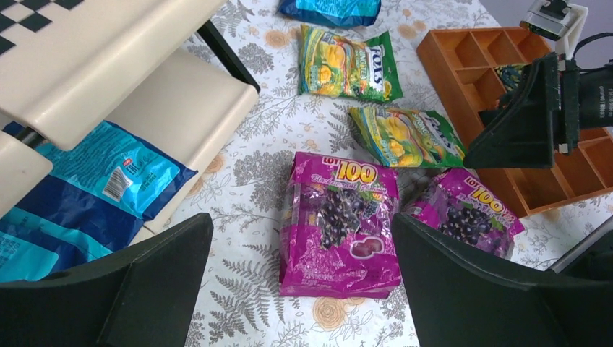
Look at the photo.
The gripper stays where it is. In which sideways direction in the picture should the magenta bag at [339, 262] be moved to line up with it?
1. left
2. right
1
Without moving the blue bag at [37, 254], would the gripper need to be moved left to get in line with it?
1. Yes
2. No
1
Is the gripper's fingertip position short of the blue bag at [37, 254] after moving 0.05 meters forward?
1. No
2. Yes
1
Is the gripper's fingertip position short of the magenta bag at [339, 262] after moving 0.03 meters forward?
1. Yes
2. No
1
